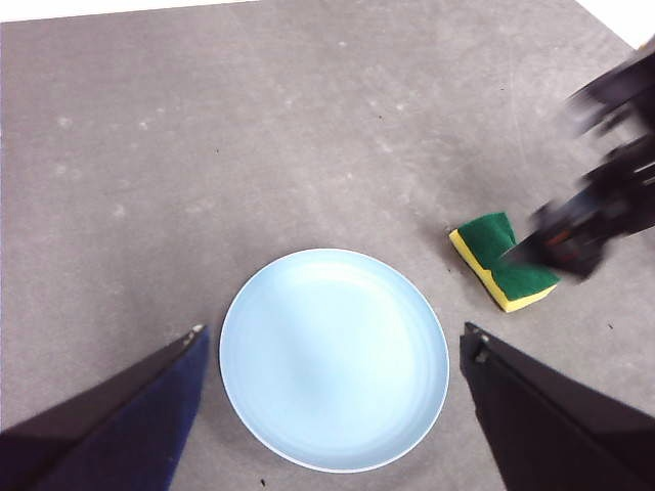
**What's the z-distance of the surface at <536, 437> from the camera? Report lengths in inches. Leave out the unit.**
3.6

**How far do you reckon the plate at <335, 356> is from the surface at <218, 158>? Report lengths in inches. Leave out the unit.**
10.6

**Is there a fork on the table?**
No, there's no fork in view.

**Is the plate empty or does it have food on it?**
It's empty.

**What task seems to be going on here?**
A gripper seems to be reaching for a sponge, perhaps to wipe a plate.

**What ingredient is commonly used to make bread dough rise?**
Yeast

**How far away does the surface at <125, 246> sit from the point where this was shot? Report lengths in inches. Leave out the unit.**
17.7

**Depth comparison between the plate at <335, 356> and the surface at <586, 27>: which is farther?**
surface at <586, 27>

